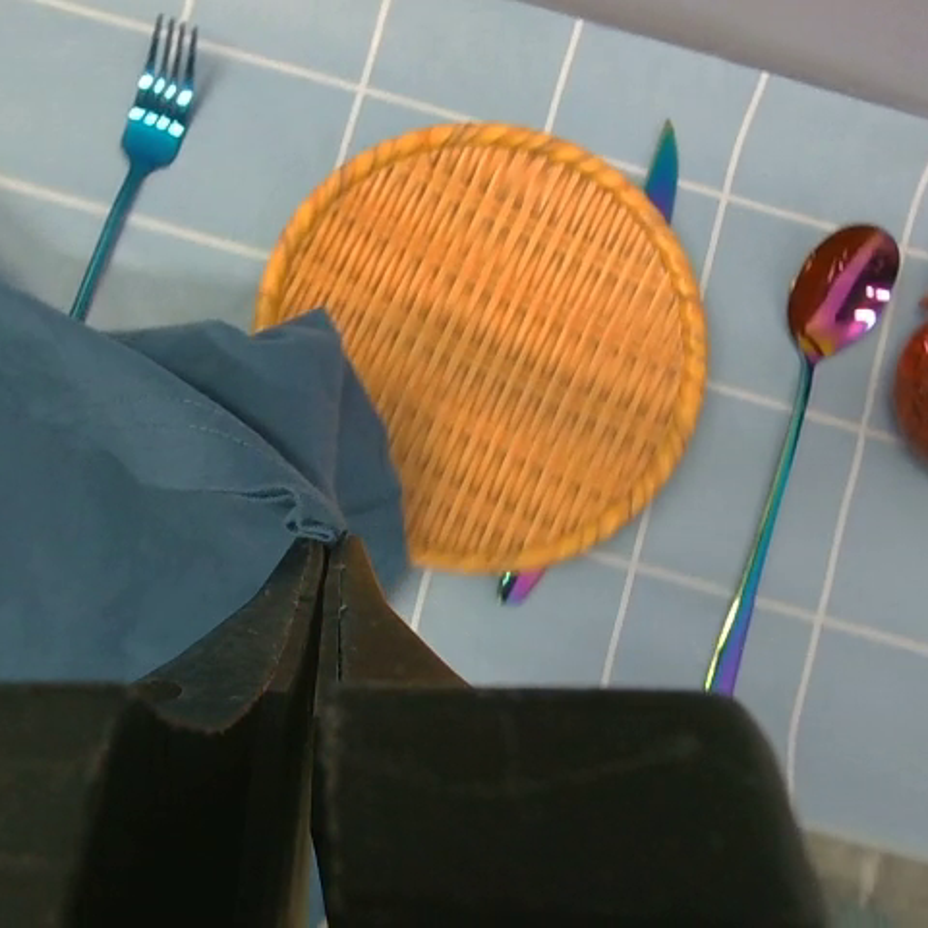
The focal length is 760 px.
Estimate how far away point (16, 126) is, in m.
0.320
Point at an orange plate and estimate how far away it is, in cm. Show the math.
Position in the image: (515, 339)
Edge pixels: (375, 147), (628, 522)
Apparent size = √((628 − 375)² + (522 − 147)²) = 452 px
Actual size ≈ 17.8 cm
Depth = focal length × actual size / apparent size = 760 × 17.8 / 452 = 29.9 cm
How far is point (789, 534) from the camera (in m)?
0.318
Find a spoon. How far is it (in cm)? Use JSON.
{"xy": [840, 296], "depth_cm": 30.5}
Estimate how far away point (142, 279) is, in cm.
31.7
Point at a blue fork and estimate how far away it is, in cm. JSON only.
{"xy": [138, 145], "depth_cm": 31.5}
